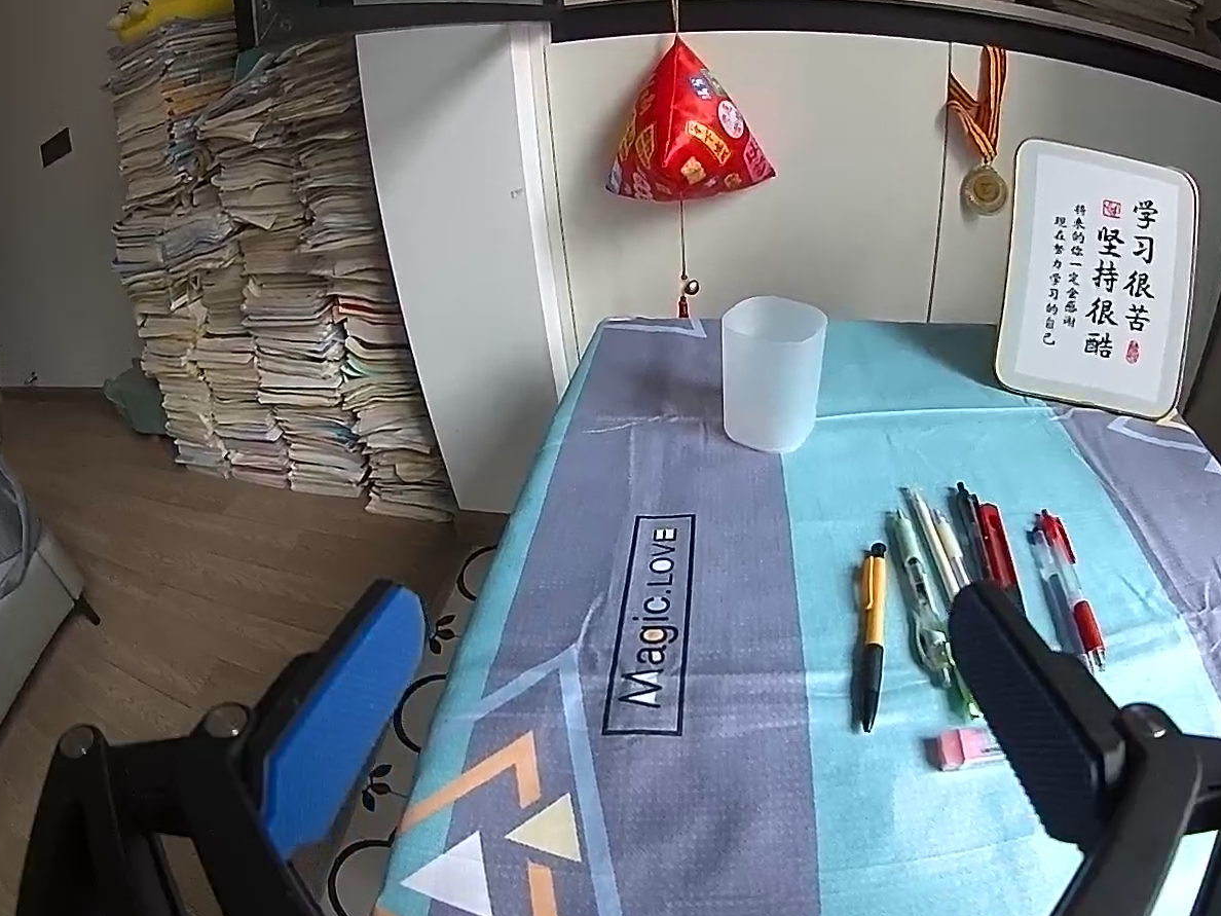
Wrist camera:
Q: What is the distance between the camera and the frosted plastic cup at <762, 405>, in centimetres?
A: 45.0
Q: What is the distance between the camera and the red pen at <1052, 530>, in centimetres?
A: 37.0
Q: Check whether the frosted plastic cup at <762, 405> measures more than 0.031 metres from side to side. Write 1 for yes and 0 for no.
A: 1
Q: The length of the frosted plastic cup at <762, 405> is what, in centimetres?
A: 11.5
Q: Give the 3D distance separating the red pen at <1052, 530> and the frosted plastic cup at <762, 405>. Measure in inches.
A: 8.9
